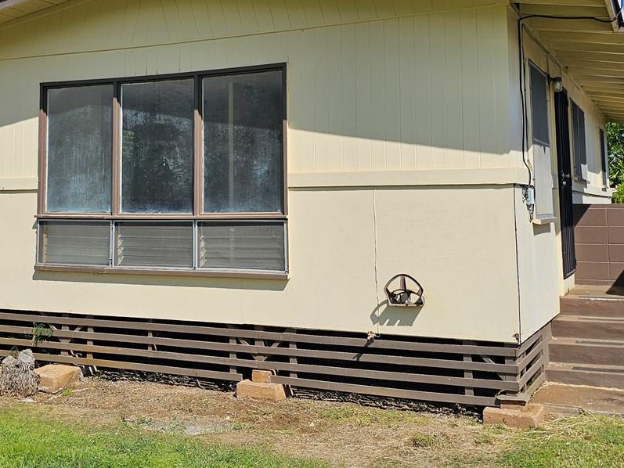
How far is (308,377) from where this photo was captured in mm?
6851

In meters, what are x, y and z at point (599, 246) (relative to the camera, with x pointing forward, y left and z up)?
(9.10, -3.32, -0.12)

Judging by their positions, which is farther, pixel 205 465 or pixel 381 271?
pixel 381 271

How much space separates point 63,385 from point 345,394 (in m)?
2.64

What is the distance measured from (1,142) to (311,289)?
12.8 feet

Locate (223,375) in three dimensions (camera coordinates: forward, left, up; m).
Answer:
(7.13, 0.82, -1.28)

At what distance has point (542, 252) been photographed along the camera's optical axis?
703 centimetres

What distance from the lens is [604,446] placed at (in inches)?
213

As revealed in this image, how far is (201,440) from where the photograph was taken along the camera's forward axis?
5.64m

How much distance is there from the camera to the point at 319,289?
22.0 feet

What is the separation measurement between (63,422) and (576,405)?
13.4 feet

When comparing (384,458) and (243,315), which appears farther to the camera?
(243,315)

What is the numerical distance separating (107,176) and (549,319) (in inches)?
174

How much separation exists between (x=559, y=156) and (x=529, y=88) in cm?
172

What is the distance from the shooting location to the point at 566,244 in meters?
8.63

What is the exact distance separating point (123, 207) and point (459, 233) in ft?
10.9

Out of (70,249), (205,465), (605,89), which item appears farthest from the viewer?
(605,89)

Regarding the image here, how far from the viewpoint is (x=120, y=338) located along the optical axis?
753 cm

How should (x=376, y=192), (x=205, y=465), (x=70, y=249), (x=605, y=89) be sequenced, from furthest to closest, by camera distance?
(x=605, y=89) → (x=70, y=249) → (x=376, y=192) → (x=205, y=465)

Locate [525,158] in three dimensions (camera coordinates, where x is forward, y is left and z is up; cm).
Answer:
(650, -180, 65)

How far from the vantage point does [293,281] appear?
6.80m

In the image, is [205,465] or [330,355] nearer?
[205,465]

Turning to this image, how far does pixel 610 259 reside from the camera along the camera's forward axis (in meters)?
9.07
